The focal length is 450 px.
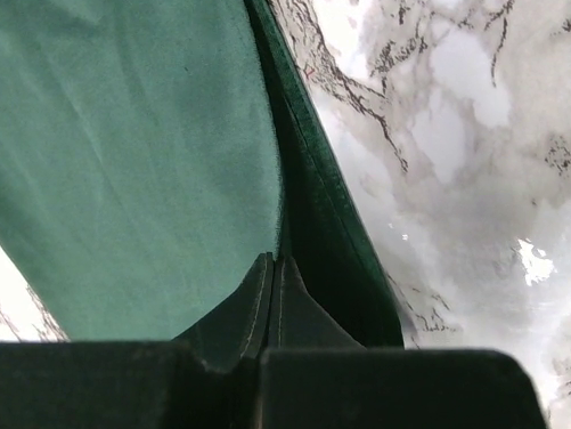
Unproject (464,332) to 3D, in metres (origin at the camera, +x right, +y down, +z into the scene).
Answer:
(0.062, 0.041, 0.154)

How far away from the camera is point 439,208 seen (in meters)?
0.137

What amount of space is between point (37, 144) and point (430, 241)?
0.670ft

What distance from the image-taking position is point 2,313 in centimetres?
40.5

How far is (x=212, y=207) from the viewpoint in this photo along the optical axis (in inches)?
7.29

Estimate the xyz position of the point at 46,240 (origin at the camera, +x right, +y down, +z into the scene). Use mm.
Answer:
(-146, 16, 274)

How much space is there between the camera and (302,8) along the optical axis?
131mm

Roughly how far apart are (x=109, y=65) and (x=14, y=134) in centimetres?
10.0

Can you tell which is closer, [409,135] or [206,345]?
[206,345]

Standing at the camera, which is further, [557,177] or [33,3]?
[33,3]

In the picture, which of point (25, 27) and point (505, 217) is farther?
point (25, 27)

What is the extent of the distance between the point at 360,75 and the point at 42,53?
0.149m

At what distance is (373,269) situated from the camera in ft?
0.524

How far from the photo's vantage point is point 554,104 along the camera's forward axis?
4.27 inches

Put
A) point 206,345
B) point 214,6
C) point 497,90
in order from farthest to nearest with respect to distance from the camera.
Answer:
point 214,6
point 497,90
point 206,345

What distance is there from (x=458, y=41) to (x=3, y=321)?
450 millimetres

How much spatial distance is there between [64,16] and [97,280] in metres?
0.149

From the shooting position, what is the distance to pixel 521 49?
0.350 feet

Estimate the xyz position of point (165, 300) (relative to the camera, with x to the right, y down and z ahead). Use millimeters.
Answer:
(-64, 46, 240)

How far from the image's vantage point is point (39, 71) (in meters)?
0.206

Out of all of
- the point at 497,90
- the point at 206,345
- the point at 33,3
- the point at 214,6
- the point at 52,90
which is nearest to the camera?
the point at 206,345

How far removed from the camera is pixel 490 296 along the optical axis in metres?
0.142

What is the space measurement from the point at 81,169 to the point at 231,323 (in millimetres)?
169
